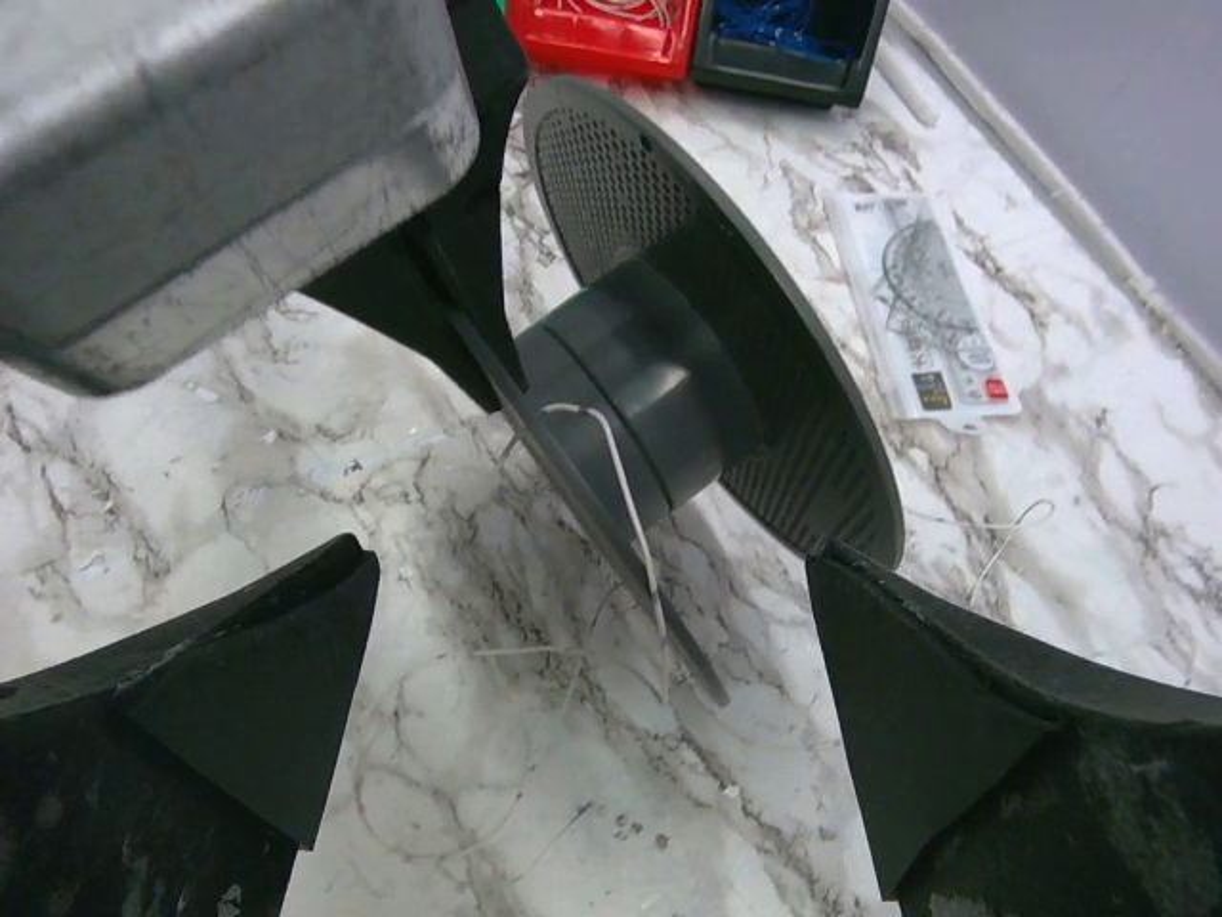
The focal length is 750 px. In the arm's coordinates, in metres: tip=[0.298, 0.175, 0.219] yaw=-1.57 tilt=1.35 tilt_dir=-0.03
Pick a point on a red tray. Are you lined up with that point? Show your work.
Red tray: pixel (592, 39)
Spot straight below the gripper: (539, 724)
Error right in the image ≈ 0.014 m
Error up in the image ≈ 0.418 m
Image right, in the arm's axes = (cos(yaw), sin(yaw)) = (cos(-1.57), sin(-1.57)) = (0.001, -1.000)
Image up, in the arm's axes = (-sin(yaw), cos(yaw)) = (1.000, 0.001)
Move = error right · image right + error up · image up = 0.014 · (0.001, -1.000) + 0.418 · (1.000, 0.001) = (0.418, -0.014) m
Goal = tip + move = (0.298, 0.175) + (0.418, -0.014) = (0.716, 0.161) m
Distance to move = √(0.418² + (-0.014)²) = 0.418 m
Lined up (within 0.02 m)? 0.418 ≥ 0.02, so no
